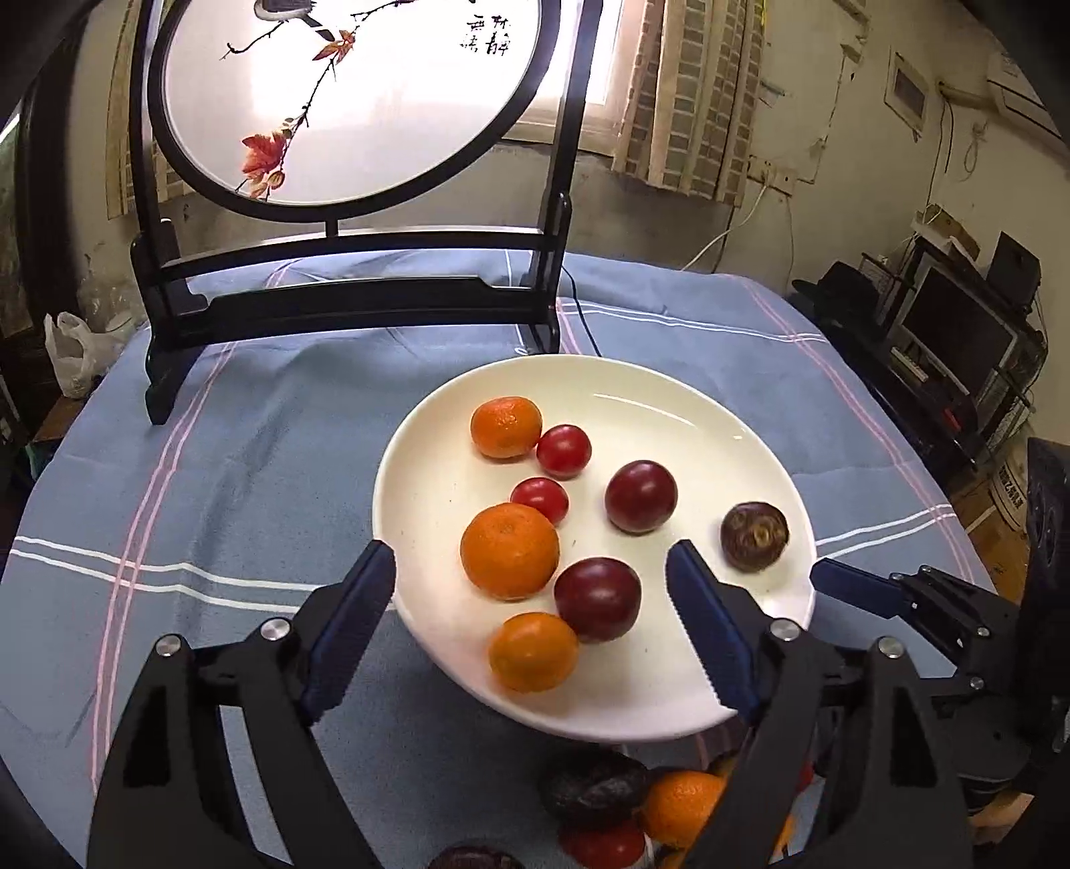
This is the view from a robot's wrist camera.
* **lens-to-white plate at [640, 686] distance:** 16.3 centimeters
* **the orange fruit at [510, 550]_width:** 4.3 centimeters
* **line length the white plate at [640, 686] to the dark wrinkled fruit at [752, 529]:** 10.9 centimeters
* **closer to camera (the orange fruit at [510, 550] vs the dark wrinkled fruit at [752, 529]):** the orange fruit
